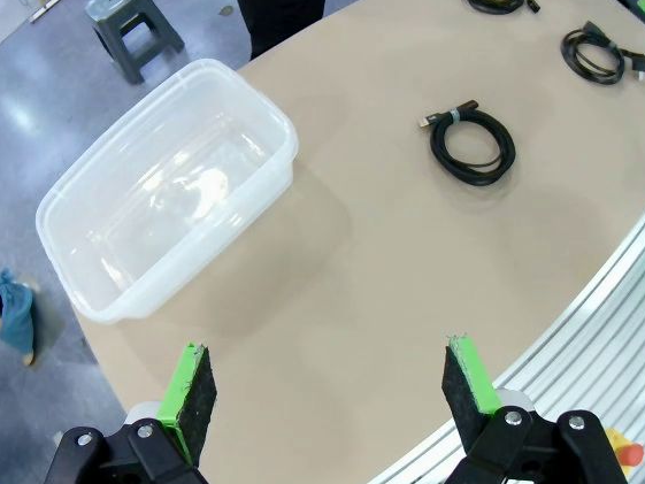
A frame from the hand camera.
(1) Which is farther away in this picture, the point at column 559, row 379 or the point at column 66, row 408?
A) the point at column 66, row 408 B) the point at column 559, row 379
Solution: A
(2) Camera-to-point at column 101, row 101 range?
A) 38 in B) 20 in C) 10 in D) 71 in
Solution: D
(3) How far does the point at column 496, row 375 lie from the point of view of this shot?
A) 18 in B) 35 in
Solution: A
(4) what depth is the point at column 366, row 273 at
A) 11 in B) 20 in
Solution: B
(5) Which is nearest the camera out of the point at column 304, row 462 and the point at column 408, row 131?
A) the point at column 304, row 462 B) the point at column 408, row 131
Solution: A
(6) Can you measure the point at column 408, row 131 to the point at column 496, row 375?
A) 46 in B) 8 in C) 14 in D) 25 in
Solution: C
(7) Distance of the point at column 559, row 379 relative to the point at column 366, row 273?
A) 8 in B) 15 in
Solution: B
